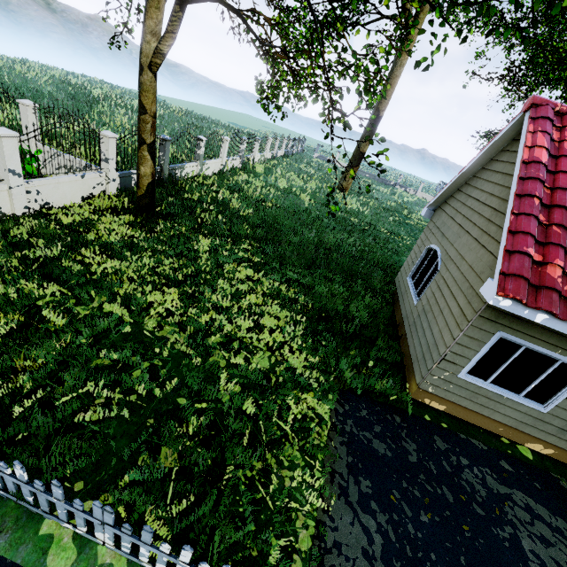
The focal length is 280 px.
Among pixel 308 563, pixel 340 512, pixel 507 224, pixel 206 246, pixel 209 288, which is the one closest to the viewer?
pixel 308 563

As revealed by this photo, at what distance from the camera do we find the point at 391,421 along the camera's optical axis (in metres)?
6.08

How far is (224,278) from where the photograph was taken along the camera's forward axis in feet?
28.2

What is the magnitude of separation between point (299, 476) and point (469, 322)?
4.43m

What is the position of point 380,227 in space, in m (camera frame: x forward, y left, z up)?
(19.41, -6.64, 3.85)

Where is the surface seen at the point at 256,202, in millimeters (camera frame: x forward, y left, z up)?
(15688, 1495, 4486)

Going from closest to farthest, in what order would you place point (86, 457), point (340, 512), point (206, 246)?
point (86, 457), point (340, 512), point (206, 246)

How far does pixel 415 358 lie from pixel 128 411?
661 cm

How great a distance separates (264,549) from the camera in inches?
142

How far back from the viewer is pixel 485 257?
620 cm

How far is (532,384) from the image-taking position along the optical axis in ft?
19.8

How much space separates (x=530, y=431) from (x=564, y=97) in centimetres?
2361

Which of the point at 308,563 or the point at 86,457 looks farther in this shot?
the point at 86,457

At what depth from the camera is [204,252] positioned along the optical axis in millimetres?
9383

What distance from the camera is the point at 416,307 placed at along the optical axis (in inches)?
339

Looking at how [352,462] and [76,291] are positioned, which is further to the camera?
[76,291]

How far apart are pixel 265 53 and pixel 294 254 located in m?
6.33

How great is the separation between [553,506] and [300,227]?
12087mm

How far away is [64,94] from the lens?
72.4 feet

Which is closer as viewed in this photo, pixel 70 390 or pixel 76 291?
pixel 70 390

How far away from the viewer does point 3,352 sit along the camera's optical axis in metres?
4.57

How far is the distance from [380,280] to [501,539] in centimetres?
841

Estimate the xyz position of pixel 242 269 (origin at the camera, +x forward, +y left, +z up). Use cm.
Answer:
(920, 134, 45)
